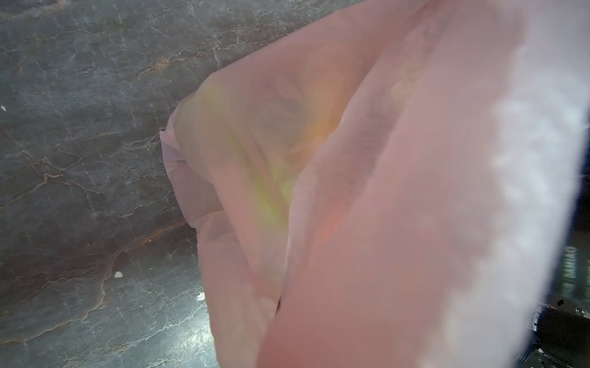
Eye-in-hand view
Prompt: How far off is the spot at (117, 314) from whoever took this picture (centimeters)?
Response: Approximately 19.5 cm.

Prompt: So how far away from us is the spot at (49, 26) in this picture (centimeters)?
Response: Depth: 21.6 cm.

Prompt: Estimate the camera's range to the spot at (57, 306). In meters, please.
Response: I'd estimate 0.186 m.

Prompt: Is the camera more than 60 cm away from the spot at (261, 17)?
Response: Nope.

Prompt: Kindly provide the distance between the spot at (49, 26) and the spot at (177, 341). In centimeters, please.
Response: ~33.2 cm

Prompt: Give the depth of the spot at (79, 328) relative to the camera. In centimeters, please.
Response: Roughly 18.7 cm.

